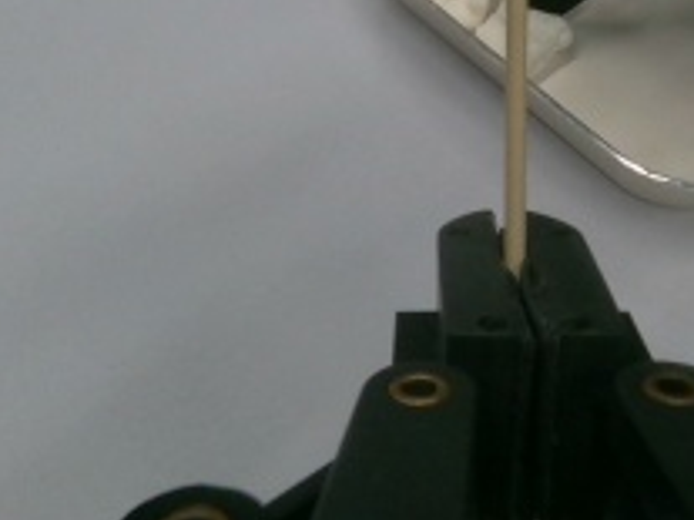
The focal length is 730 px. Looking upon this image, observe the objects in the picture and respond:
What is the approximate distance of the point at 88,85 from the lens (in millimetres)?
224

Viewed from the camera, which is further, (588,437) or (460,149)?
(460,149)

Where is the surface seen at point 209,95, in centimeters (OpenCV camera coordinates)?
(-4.0, -4.9, 21.9)

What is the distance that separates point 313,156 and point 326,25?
2.08 inches

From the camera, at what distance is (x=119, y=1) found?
243 mm

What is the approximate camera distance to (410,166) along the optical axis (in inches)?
7.85

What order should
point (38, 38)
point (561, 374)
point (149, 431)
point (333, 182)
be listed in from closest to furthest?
point (561, 374) → point (149, 431) → point (333, 182) → point (38, 38)

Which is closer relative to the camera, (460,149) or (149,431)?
(149,431)

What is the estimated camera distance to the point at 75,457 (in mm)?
168

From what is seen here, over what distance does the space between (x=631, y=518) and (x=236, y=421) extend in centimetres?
11.2

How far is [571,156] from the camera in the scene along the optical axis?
0.197 metres

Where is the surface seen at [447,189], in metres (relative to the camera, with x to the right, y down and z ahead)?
(0.027, -0.019, 0.195)

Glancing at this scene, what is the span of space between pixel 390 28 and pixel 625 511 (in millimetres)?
185

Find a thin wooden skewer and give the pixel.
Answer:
[517, 31]

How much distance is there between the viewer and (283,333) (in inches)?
7.00

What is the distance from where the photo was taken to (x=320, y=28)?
23.0 centimetres

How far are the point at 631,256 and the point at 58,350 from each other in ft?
0.466

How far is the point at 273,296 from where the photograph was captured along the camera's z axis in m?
0.183
